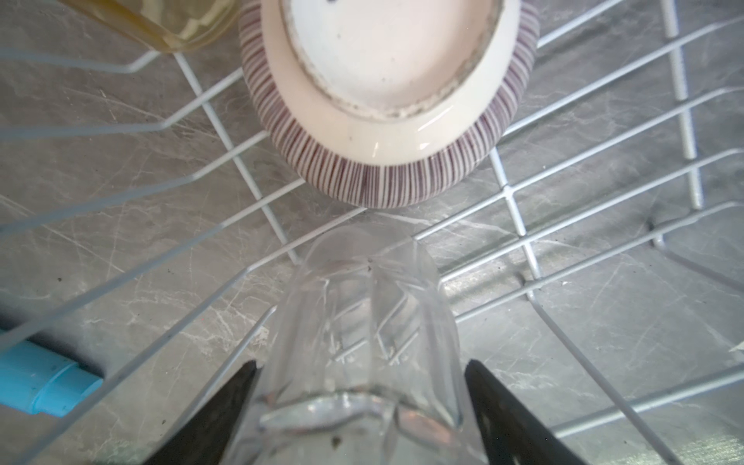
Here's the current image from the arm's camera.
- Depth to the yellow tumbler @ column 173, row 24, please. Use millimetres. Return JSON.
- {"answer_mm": 101}
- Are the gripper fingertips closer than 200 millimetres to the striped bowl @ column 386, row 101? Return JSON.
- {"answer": true}
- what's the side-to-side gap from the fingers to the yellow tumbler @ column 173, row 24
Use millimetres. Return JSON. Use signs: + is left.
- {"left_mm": 72}
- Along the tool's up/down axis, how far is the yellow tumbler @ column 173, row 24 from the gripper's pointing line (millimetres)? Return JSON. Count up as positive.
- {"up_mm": 108}
